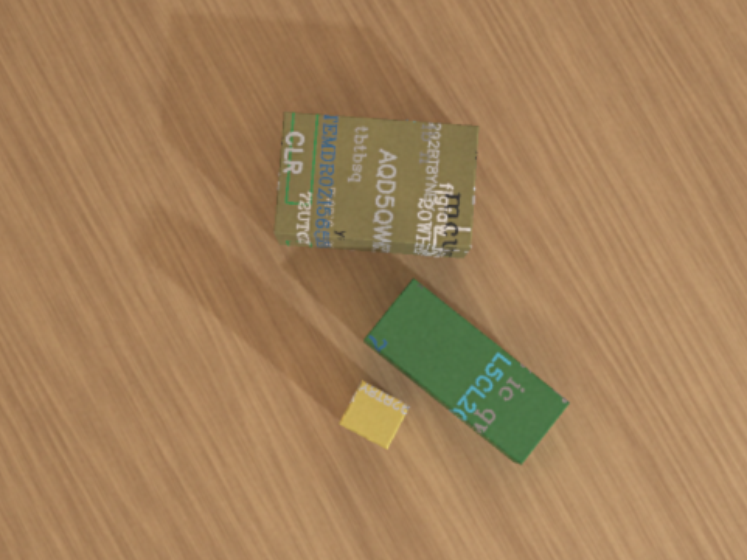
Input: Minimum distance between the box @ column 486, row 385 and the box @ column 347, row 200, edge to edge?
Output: around 0.015 m
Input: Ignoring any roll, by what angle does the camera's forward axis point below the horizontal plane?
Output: around 82°
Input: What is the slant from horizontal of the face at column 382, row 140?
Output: around 0°
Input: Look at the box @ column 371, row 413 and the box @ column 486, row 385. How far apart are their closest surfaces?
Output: around 0.012 m
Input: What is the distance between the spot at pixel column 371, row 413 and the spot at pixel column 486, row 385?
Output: around 0.064 m
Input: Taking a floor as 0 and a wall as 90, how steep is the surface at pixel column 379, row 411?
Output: around 0°
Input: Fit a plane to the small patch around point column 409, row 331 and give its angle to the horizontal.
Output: around 0°
